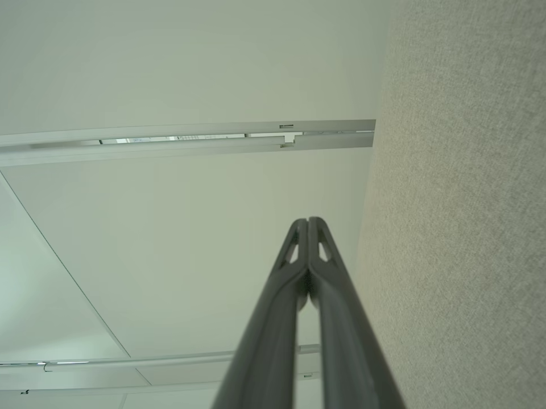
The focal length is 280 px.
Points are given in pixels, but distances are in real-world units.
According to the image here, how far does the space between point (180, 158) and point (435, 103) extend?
1.966 ft

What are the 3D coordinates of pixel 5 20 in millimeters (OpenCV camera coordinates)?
(-528, -364, 563)

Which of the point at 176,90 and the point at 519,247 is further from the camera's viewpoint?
the point at 176,90

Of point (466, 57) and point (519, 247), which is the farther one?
point (466, 57)

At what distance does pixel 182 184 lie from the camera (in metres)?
0.73

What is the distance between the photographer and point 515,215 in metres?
0.14

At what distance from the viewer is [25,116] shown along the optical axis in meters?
0.66

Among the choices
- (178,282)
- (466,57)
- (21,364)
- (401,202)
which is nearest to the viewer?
(466,57)

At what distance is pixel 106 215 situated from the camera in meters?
0.79

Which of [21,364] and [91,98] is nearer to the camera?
[91,98]

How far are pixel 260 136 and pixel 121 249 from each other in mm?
527

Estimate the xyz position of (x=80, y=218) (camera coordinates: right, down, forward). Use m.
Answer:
(-0.516, 0.038, 0.792)

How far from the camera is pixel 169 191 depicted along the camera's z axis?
74.3cm

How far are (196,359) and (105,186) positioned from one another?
0.79m

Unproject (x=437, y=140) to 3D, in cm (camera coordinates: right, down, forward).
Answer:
(13.4, -5.2, 21.7)

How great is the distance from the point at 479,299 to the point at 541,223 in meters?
0.07

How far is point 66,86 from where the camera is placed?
24.33 inches

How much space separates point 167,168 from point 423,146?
615 mm

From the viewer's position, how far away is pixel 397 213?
30.1cm

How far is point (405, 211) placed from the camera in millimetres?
282

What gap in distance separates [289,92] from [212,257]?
519 millimetres

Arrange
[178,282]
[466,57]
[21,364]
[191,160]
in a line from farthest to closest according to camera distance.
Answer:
[21,364] → [178,282] → [191,160] → [466,57]

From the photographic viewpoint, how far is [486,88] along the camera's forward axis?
16.0 centimetres
